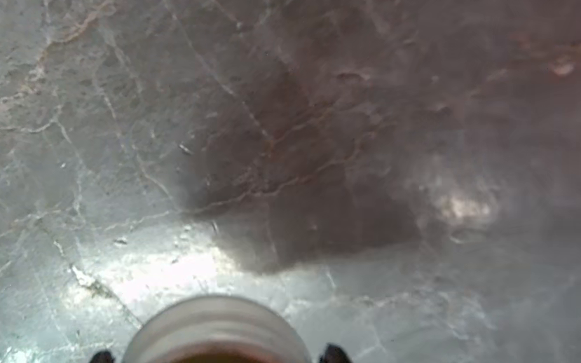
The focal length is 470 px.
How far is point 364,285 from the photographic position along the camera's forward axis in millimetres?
130

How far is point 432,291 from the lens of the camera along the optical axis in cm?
13.1

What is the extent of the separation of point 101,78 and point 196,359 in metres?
0.068

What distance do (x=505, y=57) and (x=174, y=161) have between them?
0.079 meters

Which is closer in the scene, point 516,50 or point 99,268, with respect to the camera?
point 516,50

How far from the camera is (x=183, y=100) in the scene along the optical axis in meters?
0.113

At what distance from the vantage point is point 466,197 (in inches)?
4.79

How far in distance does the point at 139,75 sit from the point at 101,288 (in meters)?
0.059

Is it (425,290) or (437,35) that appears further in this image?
(425,290)

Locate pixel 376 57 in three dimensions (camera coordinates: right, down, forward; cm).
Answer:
(1.9, -2.7, 11.0)

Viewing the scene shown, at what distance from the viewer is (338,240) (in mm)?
126

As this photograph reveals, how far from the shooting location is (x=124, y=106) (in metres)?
0.114

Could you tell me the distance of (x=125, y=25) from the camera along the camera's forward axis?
0.107m

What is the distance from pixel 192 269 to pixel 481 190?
7.4 centimetres

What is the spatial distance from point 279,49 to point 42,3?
60 millimetres

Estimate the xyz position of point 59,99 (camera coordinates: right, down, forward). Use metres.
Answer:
(-0.060, -0.020, 0.113)

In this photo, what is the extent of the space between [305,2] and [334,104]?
2.3 cm

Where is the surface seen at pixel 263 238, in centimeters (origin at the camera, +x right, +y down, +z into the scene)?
(-0.8, 1.3, 12.6)

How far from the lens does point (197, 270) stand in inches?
5.12

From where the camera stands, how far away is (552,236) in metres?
0.125
